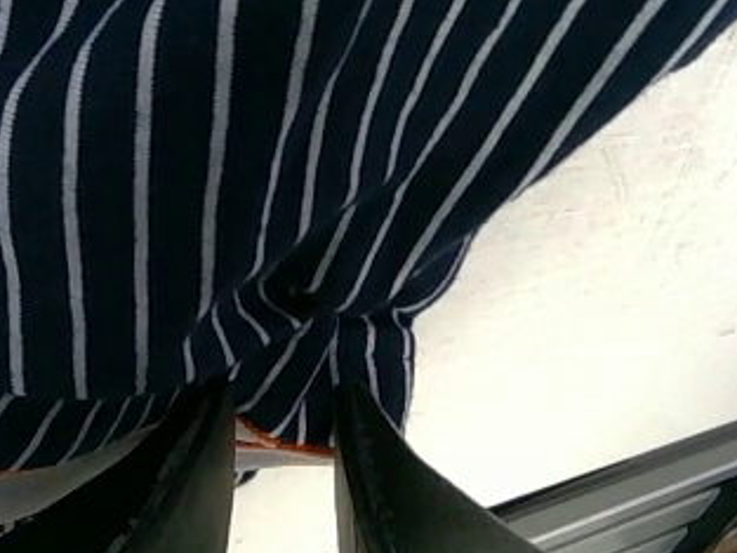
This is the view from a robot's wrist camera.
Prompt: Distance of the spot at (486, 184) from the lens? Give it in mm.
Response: Estimated at 124 millimeters.

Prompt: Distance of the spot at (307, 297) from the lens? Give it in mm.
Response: Estimated at 134 millimeters.

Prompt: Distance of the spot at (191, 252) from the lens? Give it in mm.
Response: Estimated at 110 millimeters.

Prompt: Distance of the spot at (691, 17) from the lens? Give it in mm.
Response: Estimated at 111 millimeters.

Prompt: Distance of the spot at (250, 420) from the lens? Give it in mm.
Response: Estimated at 148 millimeters.

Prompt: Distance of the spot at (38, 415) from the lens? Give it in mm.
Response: Estimated at 114 millimeters.

